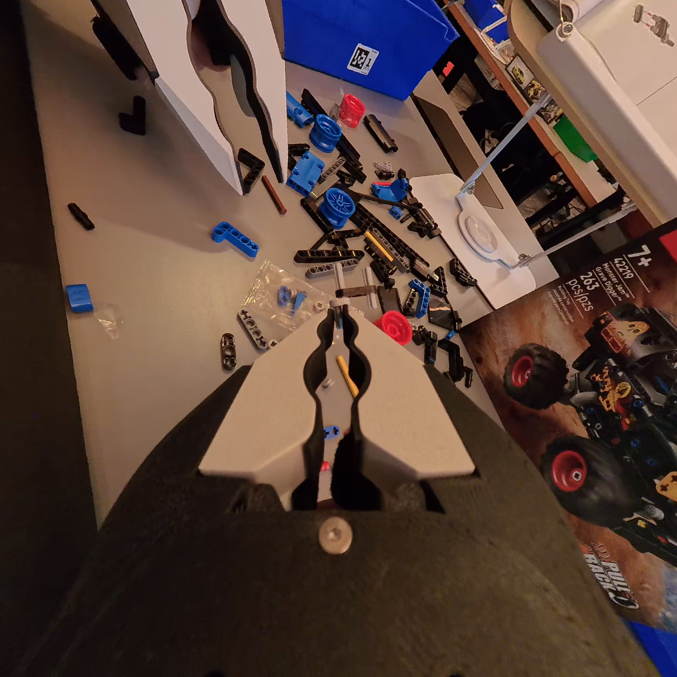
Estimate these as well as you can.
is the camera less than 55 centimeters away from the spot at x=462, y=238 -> Yep
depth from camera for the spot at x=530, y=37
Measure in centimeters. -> 26.9 centimeters from the camera.
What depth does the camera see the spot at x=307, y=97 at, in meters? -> The spot at x=307, y=97 sits about 0.327 meters away.
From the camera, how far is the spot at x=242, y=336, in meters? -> Estimated at 0.186 meters.
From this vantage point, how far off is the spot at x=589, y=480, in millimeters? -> Its depth is about 227 millimeters.
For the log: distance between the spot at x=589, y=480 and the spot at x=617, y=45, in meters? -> About 0.372 meters, straight-line.
